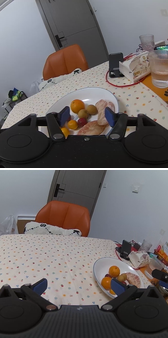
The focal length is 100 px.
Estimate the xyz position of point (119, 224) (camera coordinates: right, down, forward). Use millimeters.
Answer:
(494, -404, 1209)

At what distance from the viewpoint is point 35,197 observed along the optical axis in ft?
4.065

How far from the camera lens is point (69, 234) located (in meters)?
0.731

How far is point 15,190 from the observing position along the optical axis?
0.992 m

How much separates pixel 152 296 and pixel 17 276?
302 millimetres

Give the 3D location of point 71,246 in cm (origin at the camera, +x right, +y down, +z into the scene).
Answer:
(-6.0, -3.2, 44.4)

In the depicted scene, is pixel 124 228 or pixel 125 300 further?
pixel 124 228

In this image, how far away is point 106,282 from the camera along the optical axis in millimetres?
267

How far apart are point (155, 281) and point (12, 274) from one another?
0.655m

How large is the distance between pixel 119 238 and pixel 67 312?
1293 millimetres

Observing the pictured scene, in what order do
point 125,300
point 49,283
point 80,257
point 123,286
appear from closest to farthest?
point 125,300 < point 123,286 < point 49,283 < point 80,257

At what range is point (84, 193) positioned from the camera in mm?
1502

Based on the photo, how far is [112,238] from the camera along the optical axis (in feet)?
4.402

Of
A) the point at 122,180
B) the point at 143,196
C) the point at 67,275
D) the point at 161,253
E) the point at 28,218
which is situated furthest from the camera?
the point at 28,218

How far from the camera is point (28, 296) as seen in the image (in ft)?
0.224

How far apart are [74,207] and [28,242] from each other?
57.4 centimetres

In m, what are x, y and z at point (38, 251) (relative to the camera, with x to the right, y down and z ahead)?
(-0.176, -0.010, 0.348)

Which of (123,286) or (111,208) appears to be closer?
(123,286)

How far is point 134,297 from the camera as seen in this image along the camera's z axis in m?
0.080

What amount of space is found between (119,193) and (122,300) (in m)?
1.515

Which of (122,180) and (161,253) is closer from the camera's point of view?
(161,253)

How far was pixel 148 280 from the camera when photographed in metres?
0.412

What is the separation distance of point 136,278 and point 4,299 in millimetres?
381
